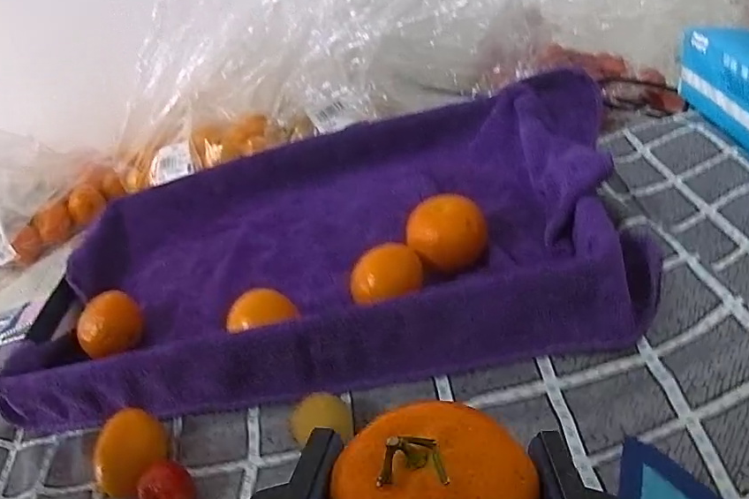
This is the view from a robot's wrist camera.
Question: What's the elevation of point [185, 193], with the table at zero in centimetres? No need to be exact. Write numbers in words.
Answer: four centimetres

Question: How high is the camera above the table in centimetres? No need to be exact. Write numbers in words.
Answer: sixteen centimetres

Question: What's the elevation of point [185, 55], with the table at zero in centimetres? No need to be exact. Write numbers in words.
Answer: thirteen centimetres

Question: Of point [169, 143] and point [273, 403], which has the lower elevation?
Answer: point [273, 403]

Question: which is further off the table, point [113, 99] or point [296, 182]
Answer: point [113, 99]

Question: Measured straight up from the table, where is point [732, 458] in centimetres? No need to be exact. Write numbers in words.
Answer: zero centimetres

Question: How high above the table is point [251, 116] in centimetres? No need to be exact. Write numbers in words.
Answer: six centimetres

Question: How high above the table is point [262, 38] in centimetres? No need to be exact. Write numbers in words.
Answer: twelve centimetres

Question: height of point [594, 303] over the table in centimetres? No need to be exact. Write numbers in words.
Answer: two centimetres

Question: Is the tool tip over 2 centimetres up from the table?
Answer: yes

